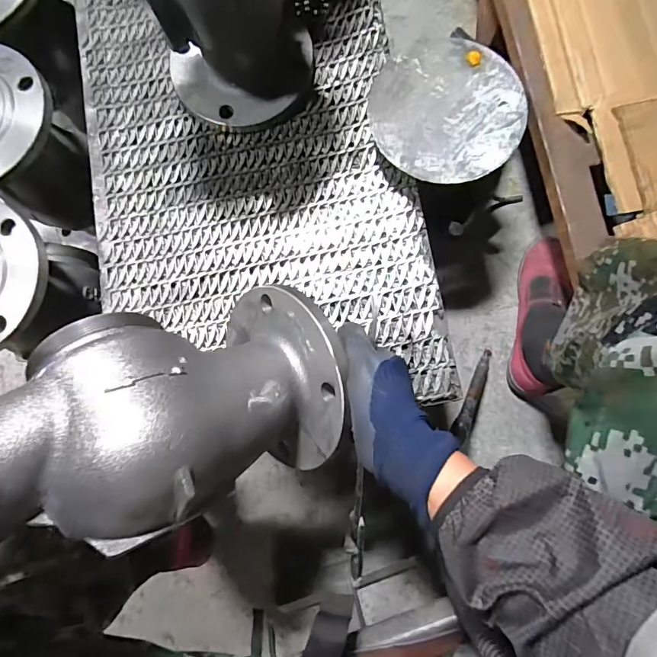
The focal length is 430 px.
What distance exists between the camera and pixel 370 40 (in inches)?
20.73

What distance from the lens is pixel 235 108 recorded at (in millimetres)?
514

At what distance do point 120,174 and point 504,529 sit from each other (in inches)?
21.75

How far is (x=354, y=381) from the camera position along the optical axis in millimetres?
330

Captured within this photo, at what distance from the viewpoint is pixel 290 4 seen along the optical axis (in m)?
0.536

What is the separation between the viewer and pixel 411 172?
0.461 meters

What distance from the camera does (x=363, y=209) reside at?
506 millimetres

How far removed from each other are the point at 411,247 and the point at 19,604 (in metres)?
0.480

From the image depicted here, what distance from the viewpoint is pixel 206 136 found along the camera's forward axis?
53.4 cm

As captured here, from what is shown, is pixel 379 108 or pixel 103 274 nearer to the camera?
pixel 379 108

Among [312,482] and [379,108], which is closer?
[379,108]

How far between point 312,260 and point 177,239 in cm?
16.7

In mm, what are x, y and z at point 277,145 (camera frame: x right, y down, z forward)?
(-62, -222, 524)

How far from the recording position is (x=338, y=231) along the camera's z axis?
504 mm

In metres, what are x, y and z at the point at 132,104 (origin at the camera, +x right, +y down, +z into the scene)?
(-0.248, -0.283, 0.545)

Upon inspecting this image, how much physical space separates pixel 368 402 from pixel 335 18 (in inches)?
19.32

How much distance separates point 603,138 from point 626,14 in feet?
0.585

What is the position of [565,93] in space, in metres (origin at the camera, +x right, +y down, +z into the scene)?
(0.309, -0.306, 0.561)

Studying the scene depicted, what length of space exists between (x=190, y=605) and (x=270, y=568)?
5.18 inches

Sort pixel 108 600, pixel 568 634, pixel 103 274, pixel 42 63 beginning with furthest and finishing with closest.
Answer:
pixel 42 63
pixel 103 274
pixel 108 600
pixel 568 634

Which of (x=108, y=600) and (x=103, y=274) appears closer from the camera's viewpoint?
(x=108, y=600)

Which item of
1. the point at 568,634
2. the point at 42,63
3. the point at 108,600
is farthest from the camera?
the point at 42,63

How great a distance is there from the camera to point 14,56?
474 millimetres
